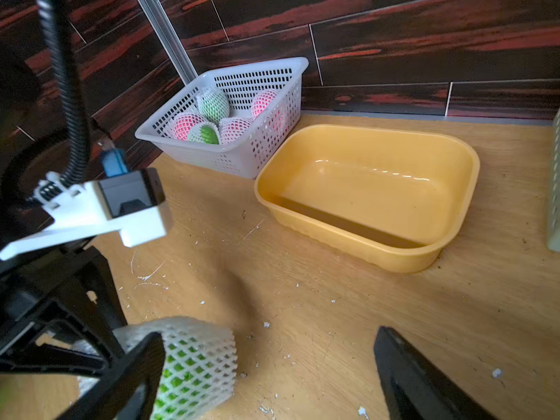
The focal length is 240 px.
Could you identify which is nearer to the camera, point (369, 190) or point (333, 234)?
point (333, 234)

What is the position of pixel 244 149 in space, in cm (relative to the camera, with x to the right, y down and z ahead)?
(-5.8, -9.1, 37.8)

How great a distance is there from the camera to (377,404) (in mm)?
211

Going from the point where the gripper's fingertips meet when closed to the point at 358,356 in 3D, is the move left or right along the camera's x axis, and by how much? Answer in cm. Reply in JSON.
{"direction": "right", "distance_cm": 8.2}

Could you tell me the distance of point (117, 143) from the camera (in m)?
0.64

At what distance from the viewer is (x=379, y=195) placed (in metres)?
0.34

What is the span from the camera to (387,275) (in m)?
0.27

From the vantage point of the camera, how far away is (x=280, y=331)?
10.71 inches

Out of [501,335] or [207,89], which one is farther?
[207,89]

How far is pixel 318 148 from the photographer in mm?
395

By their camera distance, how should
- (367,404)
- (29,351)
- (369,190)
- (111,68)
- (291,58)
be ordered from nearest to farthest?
(29,351) < (367,404) < (369,190) < (291,58) < (111,68)

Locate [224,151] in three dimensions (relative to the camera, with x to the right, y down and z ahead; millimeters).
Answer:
(-84, -84, 352)

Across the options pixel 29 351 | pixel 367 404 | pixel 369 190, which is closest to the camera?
pixel 29 351

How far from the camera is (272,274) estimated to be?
31.9cm

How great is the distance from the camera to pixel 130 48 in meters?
0.61

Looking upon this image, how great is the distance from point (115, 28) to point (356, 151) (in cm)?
67.5

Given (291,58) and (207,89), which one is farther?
(207,89)

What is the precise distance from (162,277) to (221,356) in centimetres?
23.1

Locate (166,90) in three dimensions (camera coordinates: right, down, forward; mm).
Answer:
(-357, -350, 709)

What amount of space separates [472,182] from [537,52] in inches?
8.47

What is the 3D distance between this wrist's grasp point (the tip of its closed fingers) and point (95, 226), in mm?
113

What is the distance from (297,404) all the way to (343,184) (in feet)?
0.88

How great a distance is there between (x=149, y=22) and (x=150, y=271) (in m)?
0.65

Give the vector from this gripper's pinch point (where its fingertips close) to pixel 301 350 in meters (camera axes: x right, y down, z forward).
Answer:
(0.028, 0.090, 0.158)

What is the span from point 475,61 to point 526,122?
11.2 centimetres

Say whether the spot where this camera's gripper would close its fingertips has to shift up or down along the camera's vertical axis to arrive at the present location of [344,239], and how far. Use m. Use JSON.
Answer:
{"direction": "up", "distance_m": 0.020}

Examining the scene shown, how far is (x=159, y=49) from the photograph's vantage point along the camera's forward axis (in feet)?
2.17
